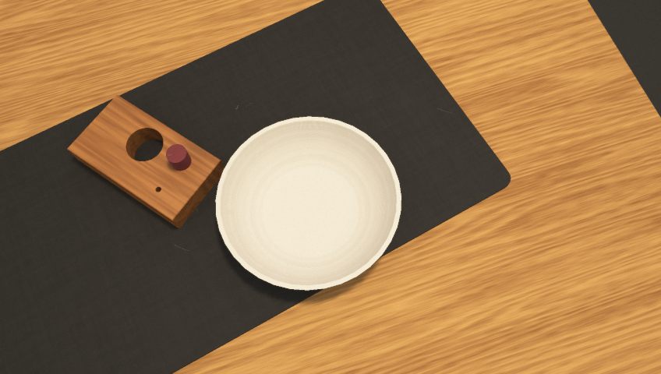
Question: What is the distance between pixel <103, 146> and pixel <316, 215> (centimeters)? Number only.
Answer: 16.1

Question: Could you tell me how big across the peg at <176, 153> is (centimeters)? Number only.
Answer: 1.4

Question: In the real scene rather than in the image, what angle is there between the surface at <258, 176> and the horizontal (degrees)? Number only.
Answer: 37

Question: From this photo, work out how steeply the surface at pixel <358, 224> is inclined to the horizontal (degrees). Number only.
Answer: 23

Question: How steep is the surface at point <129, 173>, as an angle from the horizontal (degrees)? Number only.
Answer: 0

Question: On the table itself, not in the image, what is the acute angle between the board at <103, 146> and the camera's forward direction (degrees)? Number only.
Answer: 52

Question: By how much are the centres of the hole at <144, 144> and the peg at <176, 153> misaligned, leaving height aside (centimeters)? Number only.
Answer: 3.1

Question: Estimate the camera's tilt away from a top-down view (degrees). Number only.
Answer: 23

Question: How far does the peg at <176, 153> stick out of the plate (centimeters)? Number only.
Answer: 1.3

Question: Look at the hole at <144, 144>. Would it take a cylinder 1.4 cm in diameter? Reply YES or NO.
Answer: YES

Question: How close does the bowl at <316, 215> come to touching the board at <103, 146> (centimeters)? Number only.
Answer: 1.3

